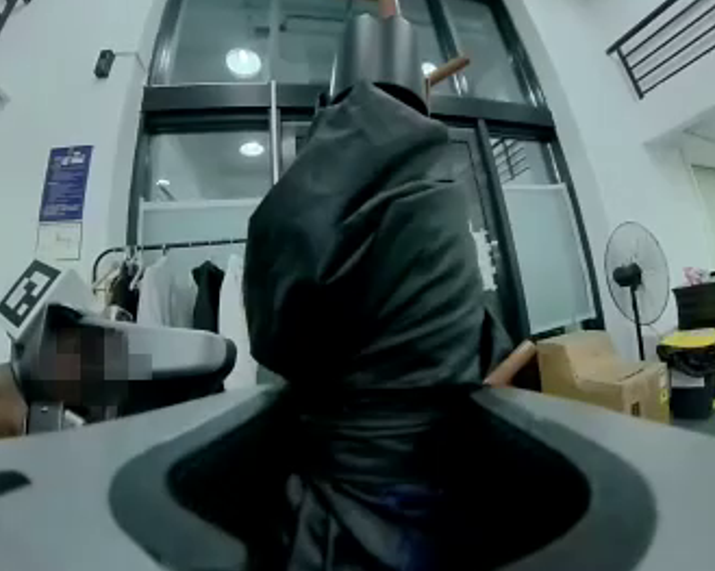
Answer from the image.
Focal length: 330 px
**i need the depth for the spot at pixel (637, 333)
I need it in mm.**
1954 mm

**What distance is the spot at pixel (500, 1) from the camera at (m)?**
2.617 m

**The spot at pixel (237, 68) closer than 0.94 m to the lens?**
no

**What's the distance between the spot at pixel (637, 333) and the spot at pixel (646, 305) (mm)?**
221 mm

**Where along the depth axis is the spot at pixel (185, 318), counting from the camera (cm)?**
158.3 cm

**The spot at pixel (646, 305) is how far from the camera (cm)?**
194.3 cm

